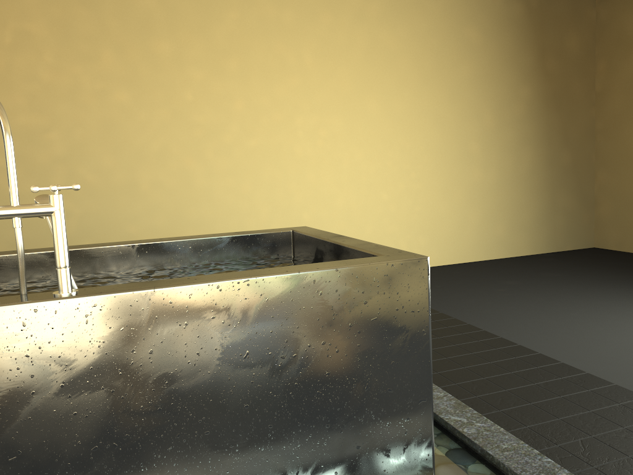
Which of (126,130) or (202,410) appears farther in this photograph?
(126,130)

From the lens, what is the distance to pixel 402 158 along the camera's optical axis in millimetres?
5214

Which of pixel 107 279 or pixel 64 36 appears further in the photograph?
pixel 64 36

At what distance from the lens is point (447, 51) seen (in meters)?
5.28

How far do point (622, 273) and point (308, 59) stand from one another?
328 centimetres

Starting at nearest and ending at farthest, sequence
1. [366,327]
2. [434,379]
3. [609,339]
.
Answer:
[366,327]
[434,379]
[609,339]

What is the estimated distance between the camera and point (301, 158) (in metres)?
4.88

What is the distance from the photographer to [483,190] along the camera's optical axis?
219 inches

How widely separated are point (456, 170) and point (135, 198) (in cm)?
304

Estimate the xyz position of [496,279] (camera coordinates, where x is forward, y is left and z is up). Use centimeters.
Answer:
(468, -154, -43)

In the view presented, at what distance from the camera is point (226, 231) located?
470 cm

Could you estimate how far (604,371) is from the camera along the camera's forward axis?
101 inches

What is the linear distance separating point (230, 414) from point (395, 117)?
420 cm

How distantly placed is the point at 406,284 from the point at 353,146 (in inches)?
144

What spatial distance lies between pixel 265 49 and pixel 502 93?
8.10 ft

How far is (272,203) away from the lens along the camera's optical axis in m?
4.82

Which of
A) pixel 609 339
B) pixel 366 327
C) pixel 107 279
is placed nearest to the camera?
pixel 366 327

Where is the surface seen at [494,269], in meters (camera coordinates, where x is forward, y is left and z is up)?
(5.12, -1.66, -0.38)

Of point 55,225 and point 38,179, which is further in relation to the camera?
point 38,179

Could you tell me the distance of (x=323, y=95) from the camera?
16.1 feet

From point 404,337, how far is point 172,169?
3418 mm

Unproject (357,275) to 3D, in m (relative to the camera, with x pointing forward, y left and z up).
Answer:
(1.44, -0.11, -0.12)

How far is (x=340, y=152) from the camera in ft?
16.4
